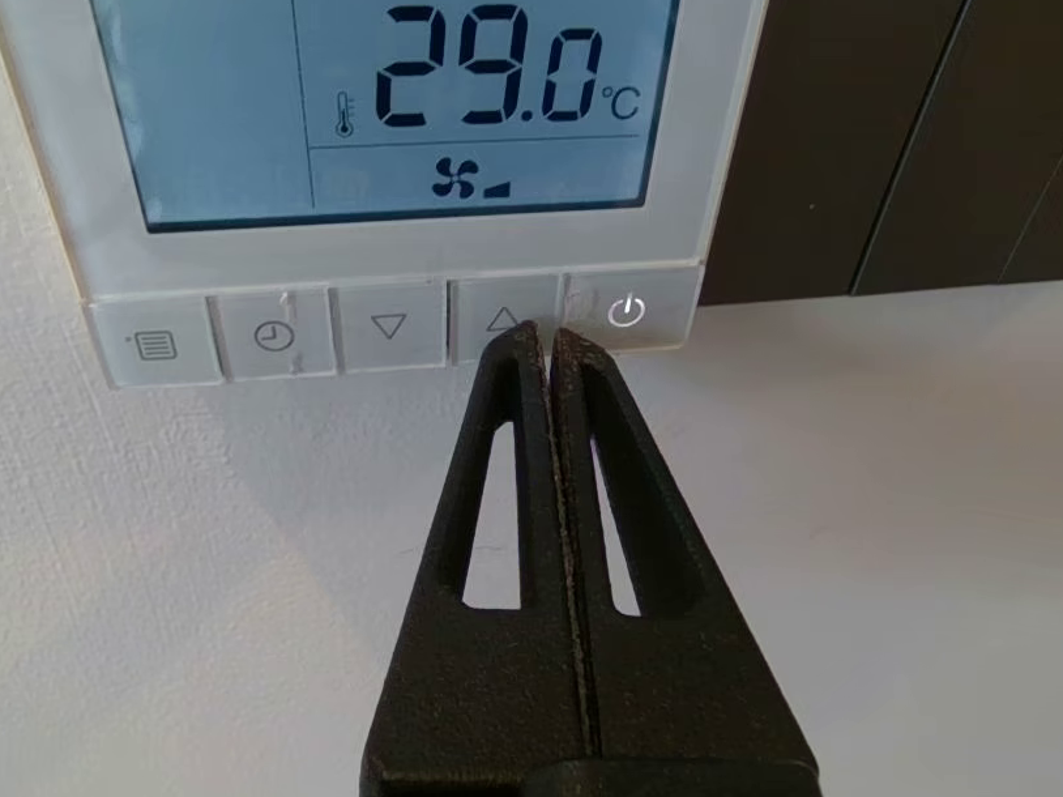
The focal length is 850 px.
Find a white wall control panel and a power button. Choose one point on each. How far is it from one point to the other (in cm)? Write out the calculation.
White wall control panel: at (412, 252), depth ≈ 11.6 cm
Power button: at (628, 310), depth ≈ 12.7 cm
Difference across the image ≈ 3.2 cm
Depth difference = 12.7 − 11.6 = 1.1 cm
Straight-line distance = √(difference across the image² + depth difference²) = √(3.2² + 1.1²) = 3.4 cm
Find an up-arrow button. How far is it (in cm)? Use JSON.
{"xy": [499, 320], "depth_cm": 12.5}
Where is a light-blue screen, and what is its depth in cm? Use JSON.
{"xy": [398, 58], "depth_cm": 9.9}
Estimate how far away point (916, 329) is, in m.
0.166
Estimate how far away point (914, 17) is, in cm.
11.2
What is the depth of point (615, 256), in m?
0.121
